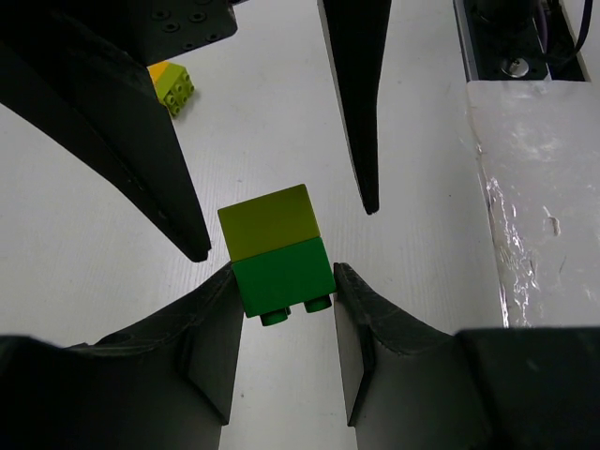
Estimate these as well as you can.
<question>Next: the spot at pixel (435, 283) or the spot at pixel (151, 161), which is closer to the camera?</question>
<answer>The spot at pixel (151, 161).</answer>
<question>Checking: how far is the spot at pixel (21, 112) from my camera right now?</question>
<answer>0.094 metres.</answer>
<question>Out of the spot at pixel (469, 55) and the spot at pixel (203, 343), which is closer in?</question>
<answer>The spot at pixel (203, 343).</answer>
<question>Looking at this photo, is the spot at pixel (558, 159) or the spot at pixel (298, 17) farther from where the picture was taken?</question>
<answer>The spot at pixel (298, 17).</answer>
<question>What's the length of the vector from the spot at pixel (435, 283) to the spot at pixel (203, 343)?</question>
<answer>0.263 metres.</answer>
